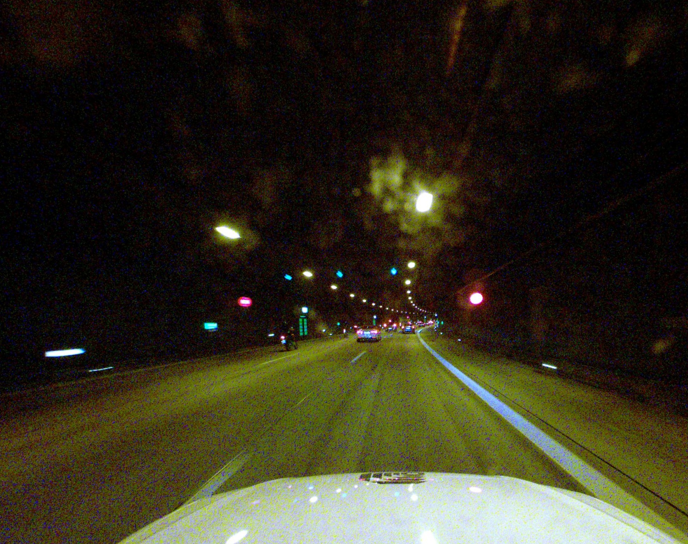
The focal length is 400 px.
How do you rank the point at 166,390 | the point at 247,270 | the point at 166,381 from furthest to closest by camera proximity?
1. the point at 247,270
2. the point at 166,381
3. the point at 166,390

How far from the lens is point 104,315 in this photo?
15.4m

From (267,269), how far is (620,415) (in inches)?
889

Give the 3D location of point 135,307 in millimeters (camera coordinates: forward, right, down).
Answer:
(17223, -8361, 1465)

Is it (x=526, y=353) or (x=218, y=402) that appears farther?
(x=526, y=353)

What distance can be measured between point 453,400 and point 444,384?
1.84m

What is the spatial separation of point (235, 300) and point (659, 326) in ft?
77.7

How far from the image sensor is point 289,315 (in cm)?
3869

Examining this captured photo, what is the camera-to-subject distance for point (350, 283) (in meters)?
35.4

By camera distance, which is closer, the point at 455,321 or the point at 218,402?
the point at 218,402

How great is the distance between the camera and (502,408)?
655cm

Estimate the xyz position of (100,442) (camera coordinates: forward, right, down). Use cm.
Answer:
(532, -313, 218)

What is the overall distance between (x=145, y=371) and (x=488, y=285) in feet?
59.5

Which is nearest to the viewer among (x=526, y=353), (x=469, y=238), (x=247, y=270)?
(x=526, y=353)

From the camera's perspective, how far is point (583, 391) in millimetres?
7910

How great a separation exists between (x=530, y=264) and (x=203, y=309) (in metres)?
16.9

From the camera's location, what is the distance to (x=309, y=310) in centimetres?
4615

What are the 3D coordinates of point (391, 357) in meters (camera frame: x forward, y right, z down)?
(17.36, 2.11, 3.72)

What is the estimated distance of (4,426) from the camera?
6413 mm

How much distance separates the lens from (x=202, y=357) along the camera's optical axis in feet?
61.6

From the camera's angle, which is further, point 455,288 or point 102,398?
point 455,288

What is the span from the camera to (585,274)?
35.9ft

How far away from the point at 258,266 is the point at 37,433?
64.8 ft
